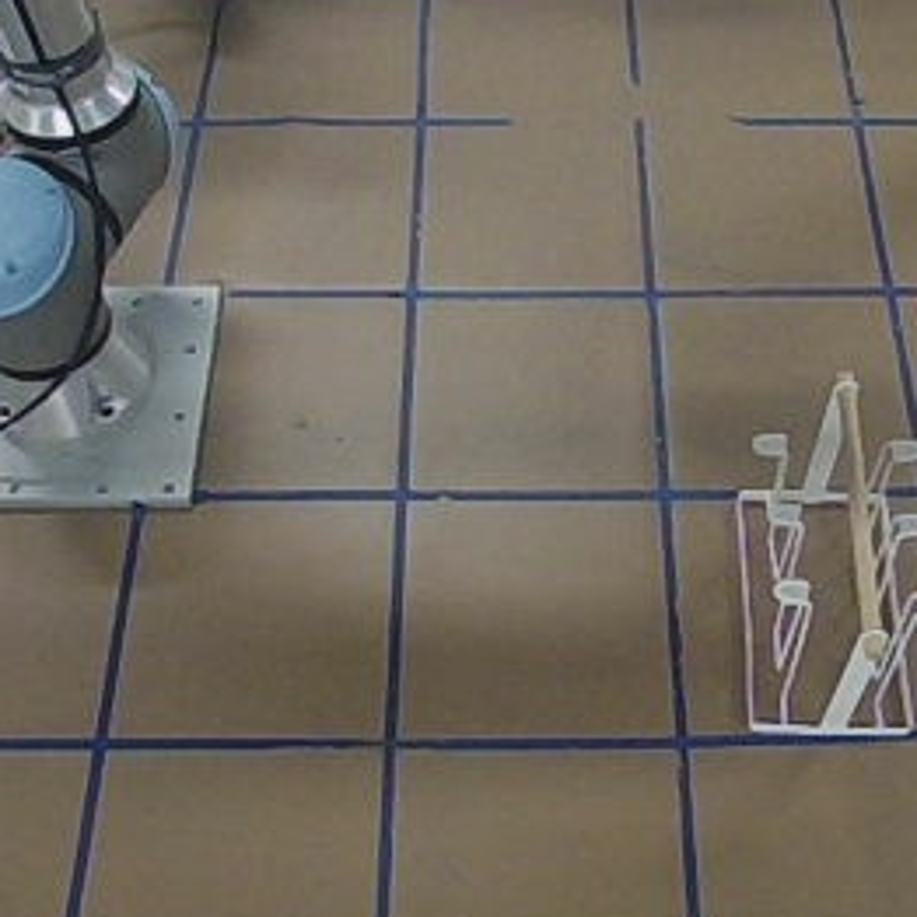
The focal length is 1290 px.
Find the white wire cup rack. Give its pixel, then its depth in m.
(831, 614), 1.115 m
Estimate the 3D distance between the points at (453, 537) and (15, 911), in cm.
46.8
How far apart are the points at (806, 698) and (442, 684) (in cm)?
30.5
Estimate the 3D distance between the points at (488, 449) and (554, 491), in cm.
7.7
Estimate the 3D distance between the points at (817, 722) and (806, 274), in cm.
49.0
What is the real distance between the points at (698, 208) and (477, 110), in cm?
28.0
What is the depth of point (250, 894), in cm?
100.3
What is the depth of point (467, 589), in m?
1.137
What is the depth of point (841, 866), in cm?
100.8
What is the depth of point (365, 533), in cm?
116.0
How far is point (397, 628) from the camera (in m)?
1.115
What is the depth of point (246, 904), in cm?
100.0
